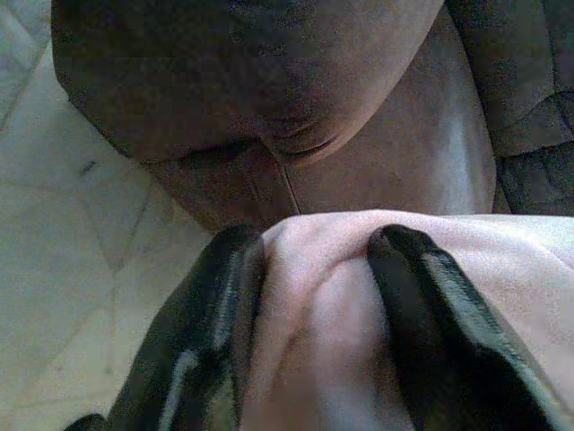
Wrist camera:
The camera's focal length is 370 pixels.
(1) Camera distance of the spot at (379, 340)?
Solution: Roughly 8.4 centimetres
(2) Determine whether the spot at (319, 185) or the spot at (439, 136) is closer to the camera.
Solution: The spot at (319, 185)
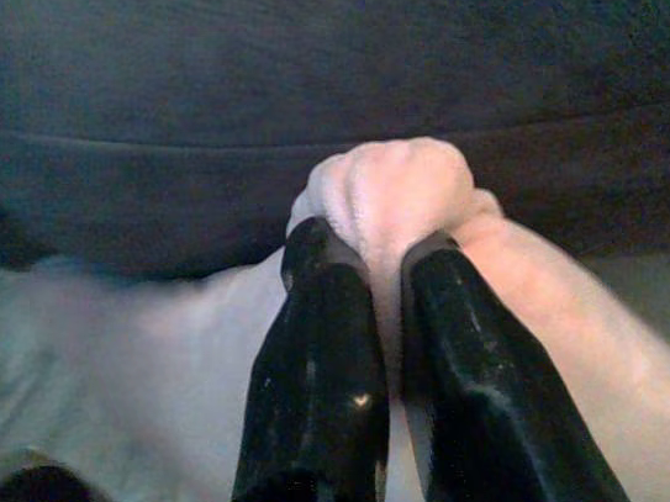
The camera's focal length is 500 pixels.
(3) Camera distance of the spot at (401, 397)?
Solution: Roughly 8.3 centimetres
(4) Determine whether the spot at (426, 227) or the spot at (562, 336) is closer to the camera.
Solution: The spot at (426, 227)
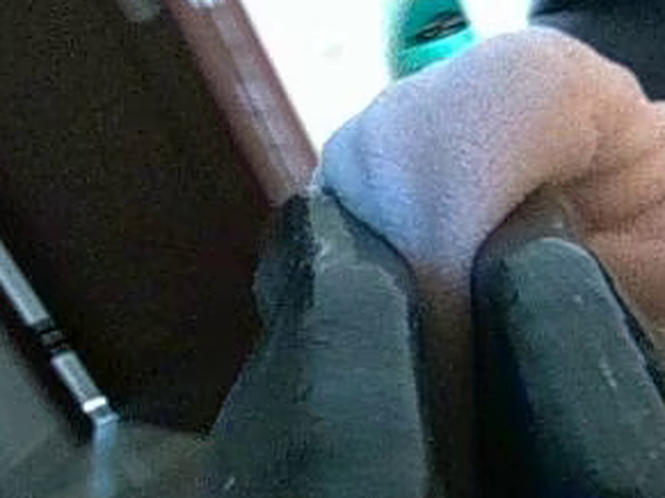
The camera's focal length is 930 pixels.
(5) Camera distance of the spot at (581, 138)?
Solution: Roughly 9.6 centimetres
